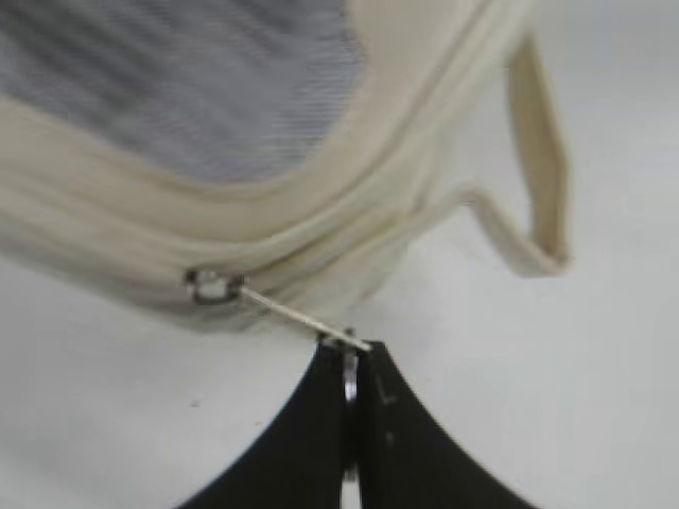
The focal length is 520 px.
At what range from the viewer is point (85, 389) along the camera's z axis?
0.758ft

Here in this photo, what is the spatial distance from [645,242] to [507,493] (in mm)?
193

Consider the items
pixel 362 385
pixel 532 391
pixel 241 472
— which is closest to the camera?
pixel 241 472

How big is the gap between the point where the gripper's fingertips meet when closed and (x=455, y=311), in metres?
0.114

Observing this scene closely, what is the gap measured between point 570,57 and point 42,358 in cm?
27.7

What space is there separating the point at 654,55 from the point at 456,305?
0.148m

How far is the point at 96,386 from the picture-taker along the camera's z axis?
0.231 meters

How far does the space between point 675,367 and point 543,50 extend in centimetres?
14.9

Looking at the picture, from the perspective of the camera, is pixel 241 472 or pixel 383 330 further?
pixel 383 330

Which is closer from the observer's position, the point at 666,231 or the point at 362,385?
the point at 362,385

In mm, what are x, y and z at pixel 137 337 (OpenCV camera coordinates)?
(-91, 45, 236)

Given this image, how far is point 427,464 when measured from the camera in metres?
0.072

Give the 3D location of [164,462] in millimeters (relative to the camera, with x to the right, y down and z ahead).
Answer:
(-73, 94, 220)

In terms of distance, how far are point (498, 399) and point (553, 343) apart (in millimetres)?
33

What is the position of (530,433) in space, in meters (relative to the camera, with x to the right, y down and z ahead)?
(0.076, 0.078, 0.209)

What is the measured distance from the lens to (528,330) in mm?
219

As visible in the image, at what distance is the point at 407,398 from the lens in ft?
0.302

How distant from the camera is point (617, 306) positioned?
0.709 ft

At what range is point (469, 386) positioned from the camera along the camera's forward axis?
21.5 cm

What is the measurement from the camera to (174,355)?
23.2 centimetres

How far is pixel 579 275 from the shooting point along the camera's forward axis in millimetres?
221

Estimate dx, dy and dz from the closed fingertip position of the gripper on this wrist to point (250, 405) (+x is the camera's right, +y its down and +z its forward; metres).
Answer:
(-0.041, 0.036, 0.103)

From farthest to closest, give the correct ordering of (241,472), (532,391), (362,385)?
(532,391)
(362,385)
(241,472)

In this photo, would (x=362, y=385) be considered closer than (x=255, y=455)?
No

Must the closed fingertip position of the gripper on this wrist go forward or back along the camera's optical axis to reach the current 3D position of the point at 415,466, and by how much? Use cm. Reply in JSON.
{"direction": "back", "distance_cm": 4.8}

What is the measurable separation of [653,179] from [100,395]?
0.258 meters

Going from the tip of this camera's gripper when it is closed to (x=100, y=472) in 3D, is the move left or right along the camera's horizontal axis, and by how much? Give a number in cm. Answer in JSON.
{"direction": "left", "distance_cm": 10.3}
